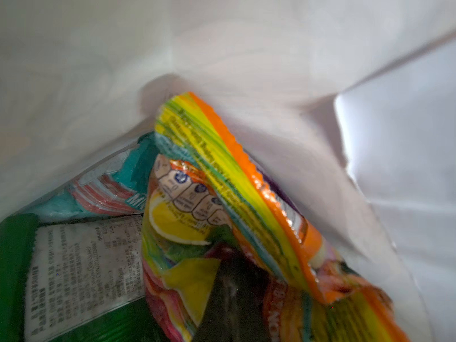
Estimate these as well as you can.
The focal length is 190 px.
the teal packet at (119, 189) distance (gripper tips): 9 centimetres
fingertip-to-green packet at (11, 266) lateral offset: Left: 12 centimetres
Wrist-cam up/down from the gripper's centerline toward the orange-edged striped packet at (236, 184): Up
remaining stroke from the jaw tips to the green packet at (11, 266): 1 centimetre
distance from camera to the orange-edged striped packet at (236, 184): 6 centimetres
